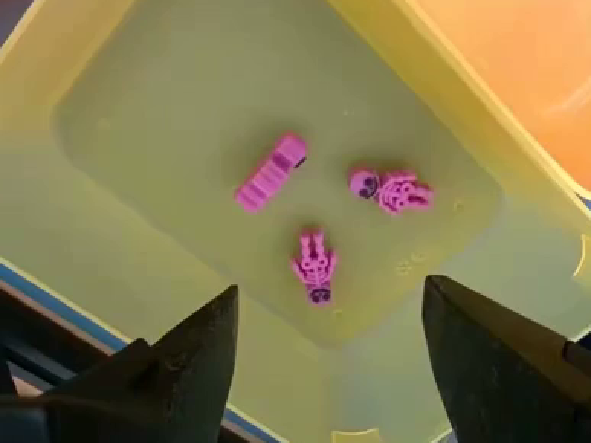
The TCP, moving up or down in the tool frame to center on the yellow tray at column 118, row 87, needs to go 1.4 in up.
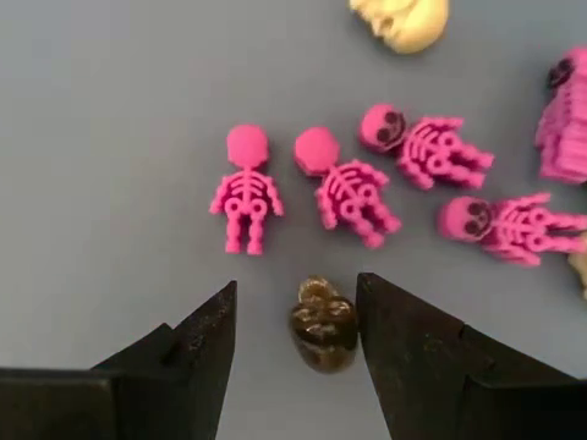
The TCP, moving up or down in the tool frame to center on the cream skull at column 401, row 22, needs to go 2.7 in up.
